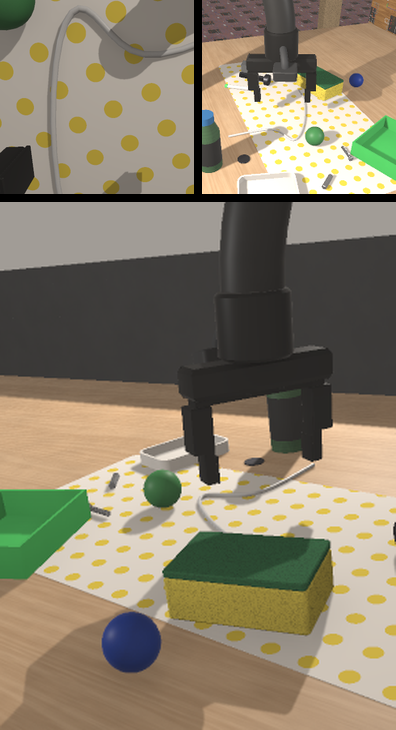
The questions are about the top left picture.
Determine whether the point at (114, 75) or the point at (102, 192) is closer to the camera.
That would be the point at (114, 75).
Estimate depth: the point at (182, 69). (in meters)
It's 0.127 metres away.
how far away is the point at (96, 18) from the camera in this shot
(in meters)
I'd say 0.121 metres.
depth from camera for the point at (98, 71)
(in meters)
Estimated at 0.132 metres.
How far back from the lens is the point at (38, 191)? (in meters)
Approximately 0.159 metres.
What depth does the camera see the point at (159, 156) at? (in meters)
That's 0.142 metres.
